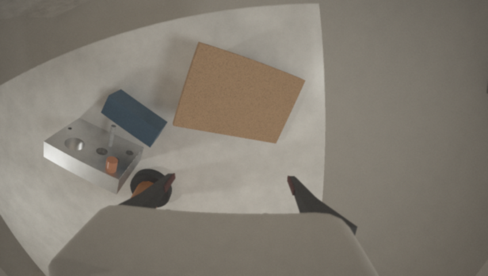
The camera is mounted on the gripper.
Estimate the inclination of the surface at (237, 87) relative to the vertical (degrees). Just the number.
67
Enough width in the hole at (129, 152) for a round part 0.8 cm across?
Yes
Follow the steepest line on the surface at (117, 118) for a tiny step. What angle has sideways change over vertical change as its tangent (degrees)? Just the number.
90
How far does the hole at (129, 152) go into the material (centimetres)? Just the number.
0.8
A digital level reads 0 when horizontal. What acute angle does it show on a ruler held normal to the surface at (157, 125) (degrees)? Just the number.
0
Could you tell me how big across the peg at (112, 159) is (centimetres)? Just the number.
1.9
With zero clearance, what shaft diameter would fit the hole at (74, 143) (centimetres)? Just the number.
3.9
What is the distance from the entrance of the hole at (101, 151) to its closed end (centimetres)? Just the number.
1.0
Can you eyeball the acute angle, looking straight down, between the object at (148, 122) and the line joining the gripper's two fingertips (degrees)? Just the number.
37
